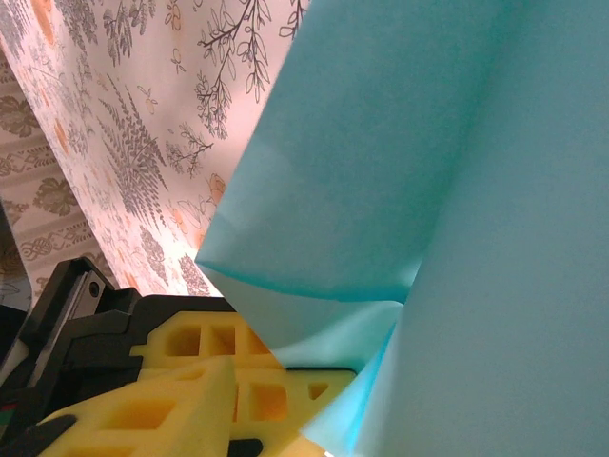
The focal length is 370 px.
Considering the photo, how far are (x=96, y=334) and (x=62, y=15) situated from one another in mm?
238

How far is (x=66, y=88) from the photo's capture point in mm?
324

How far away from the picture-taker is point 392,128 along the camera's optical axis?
0.058 metres

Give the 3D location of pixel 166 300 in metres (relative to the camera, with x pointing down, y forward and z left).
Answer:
(0.023, 0.120, 0.045)

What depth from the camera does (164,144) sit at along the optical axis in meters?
0.195

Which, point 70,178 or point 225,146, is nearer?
point 225,146

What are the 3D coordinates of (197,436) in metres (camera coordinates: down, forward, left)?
(0.034, 0.060, 0.018)

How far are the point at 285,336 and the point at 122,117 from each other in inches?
8.00

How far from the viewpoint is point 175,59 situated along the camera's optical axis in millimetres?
146

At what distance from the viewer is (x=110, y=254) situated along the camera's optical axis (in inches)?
21.91

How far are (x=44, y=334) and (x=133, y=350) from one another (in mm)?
34

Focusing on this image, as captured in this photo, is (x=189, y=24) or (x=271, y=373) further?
(x=189, y=24)

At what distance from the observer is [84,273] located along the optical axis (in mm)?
138

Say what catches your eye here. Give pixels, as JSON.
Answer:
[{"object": "paper plane", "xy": [457, 190]}]

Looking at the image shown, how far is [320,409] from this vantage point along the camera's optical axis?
0.328 ft

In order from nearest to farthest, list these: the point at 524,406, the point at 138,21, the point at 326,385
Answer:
the point at 524,406
the point at 326,385
the point at 138,21

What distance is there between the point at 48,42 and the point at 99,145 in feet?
0.299

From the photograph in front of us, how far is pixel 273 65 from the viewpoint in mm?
104
